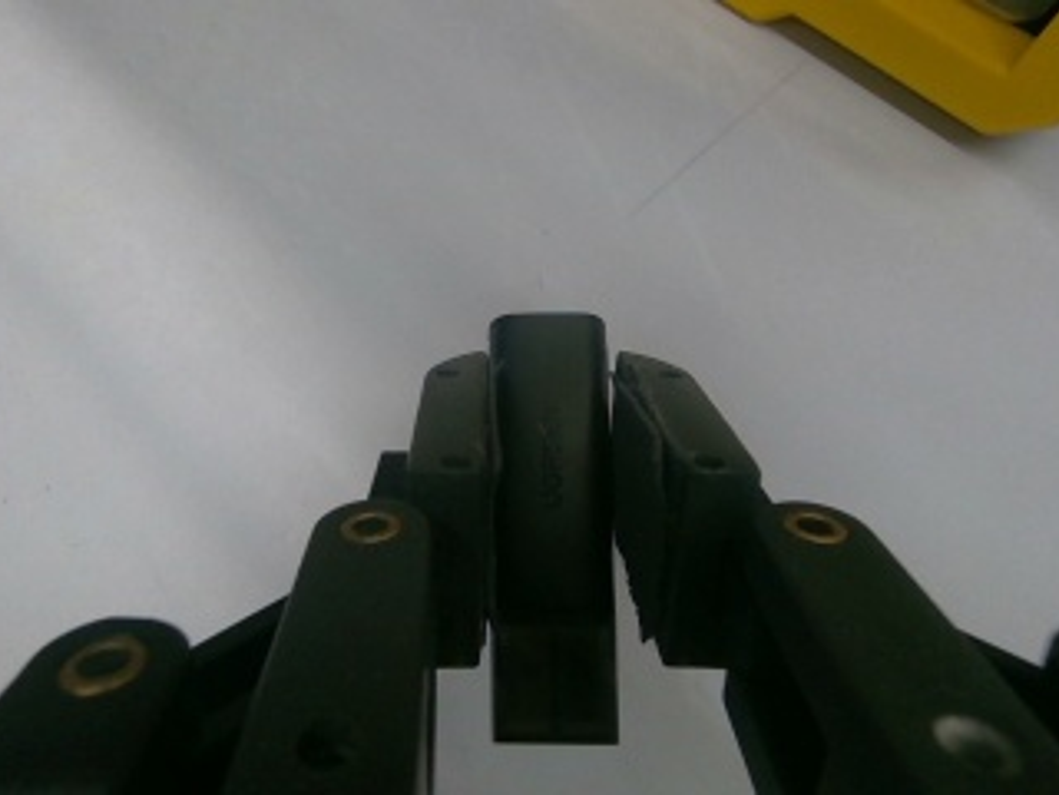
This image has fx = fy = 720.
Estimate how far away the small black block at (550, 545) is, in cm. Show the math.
True span ≈ 5.6 cm
Endpoints: (544, 315), (556, 742)
Apparent span = √((556 - 544)² + (742 - 315)²) = 427 px
Depth = focal length · true span / apparent span = 720 · 5.6 / 427 = 9.4 cm
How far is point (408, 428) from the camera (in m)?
0.149
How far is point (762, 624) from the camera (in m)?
0.070
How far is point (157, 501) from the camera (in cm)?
14.1
